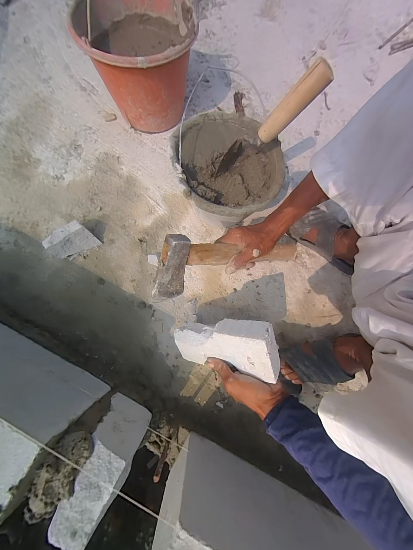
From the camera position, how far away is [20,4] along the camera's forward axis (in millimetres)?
739

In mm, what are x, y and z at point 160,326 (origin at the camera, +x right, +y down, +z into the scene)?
(-114, 127, 501)

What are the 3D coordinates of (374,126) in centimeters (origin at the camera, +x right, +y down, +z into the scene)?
(15.5, -13.8, 18.1)

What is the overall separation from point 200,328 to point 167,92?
0.597 meters

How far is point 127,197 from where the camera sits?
1.890ft

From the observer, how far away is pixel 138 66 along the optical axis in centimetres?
42.0

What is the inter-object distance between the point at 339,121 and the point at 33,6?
1.179m

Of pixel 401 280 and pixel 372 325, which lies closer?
pixel 372 325

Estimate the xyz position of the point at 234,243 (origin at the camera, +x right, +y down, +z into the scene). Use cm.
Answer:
(5.1, -5.6, 35.3)

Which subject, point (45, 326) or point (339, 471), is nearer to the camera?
point (339, 471)

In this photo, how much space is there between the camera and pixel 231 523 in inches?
10.74

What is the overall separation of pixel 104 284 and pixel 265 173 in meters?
0.469

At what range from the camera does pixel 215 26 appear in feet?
2.338

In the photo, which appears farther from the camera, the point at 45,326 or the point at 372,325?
the point at 45,326

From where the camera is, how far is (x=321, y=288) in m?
0.539

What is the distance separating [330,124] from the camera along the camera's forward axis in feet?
2.101

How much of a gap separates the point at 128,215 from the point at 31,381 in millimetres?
421

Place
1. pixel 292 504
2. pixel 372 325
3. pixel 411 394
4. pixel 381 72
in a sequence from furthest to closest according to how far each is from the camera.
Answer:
pixel 381 72
pixel 292 504
pixel 372 325
pixel 411 394

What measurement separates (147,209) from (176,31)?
478mm

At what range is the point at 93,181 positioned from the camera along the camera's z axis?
0.589 meters

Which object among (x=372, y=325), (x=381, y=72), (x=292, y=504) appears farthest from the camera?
(x=381, y=72)

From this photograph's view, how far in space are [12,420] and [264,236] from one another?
0.436 m

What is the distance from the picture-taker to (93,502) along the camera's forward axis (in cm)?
26.3
